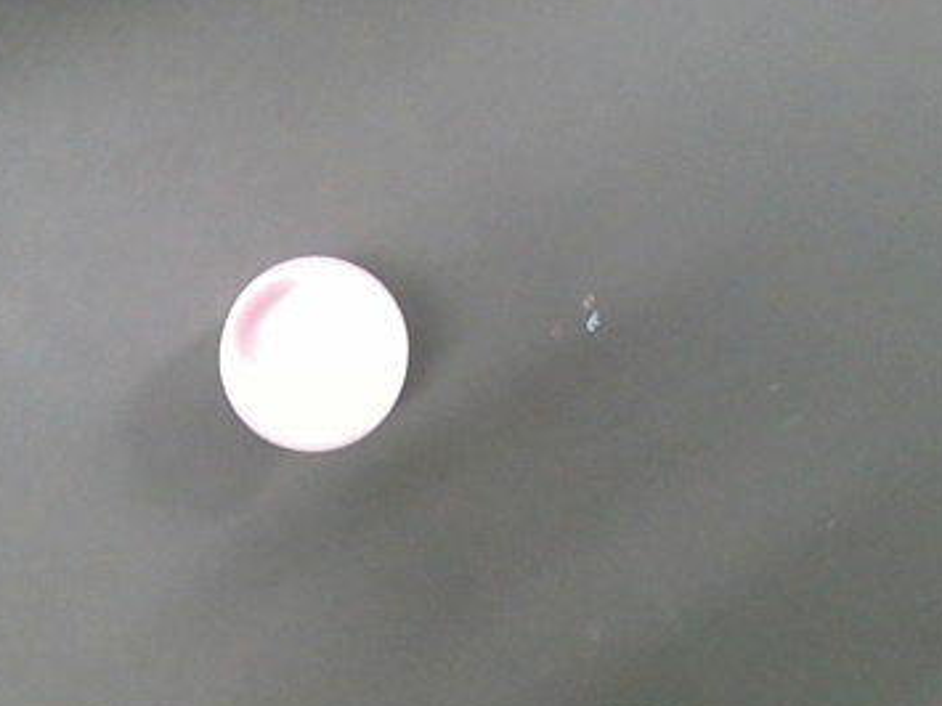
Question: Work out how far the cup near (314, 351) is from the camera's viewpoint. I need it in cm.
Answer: I'd estimate 44.5 centimetres.

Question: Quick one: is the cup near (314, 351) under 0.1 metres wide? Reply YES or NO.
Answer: YES

